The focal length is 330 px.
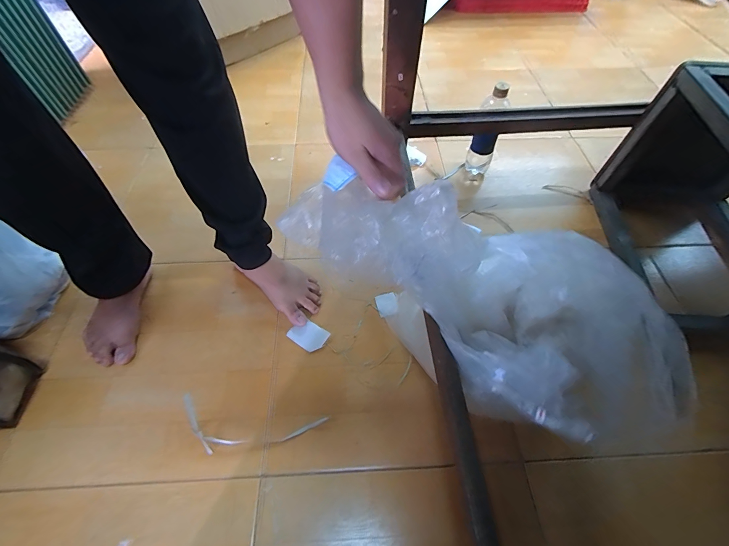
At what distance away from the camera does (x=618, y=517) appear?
1.522ft

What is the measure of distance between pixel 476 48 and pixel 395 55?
86.9 cm

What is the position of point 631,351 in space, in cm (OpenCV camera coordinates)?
(27.3, 8.1, 33.9)

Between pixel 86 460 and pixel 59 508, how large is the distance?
0.062m

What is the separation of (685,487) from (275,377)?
65.3 centimetres

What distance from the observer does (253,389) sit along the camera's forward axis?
563 millimetres

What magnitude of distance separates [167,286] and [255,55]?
92.3 centimetres

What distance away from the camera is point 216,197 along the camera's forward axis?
533 mm

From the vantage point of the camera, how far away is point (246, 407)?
547mm

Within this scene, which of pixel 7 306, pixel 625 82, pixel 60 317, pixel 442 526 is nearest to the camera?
pixel 442 526

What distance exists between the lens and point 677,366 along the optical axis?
1.027 ft

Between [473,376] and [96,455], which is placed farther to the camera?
[96,455]

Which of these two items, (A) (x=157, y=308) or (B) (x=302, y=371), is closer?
(B) (x=302, y=371)

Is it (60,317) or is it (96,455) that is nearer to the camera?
(96,455)

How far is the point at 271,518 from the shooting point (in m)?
0.468

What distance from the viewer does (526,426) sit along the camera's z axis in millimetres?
524

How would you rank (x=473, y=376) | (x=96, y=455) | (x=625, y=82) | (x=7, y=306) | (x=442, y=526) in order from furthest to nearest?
(x=625, y=82) → (x=7, y=306) → (x=96, y=455) → (x=442, y=526) → (x=473, y=376)

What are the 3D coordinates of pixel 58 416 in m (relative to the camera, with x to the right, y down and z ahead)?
(-0.506, 0.237, 0.548)

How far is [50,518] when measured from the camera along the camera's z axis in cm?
47.2

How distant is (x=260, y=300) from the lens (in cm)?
66.0

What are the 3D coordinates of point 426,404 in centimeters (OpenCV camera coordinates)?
(10.2, 21.4, 54.0)

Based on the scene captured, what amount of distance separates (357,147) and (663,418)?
15.81 inches

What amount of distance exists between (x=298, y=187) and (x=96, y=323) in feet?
1.614
